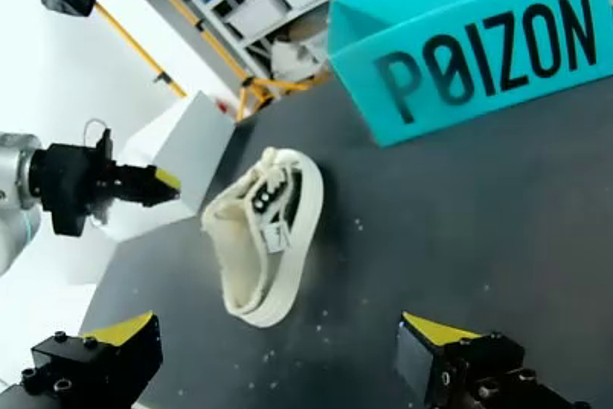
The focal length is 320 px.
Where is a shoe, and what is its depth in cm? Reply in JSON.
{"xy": [259, 223], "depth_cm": 37.0}
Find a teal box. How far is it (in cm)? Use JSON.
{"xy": [484, 28], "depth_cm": 26.3}
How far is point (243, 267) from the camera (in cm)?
37.8
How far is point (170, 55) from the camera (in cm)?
209.3
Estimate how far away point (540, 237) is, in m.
0.23
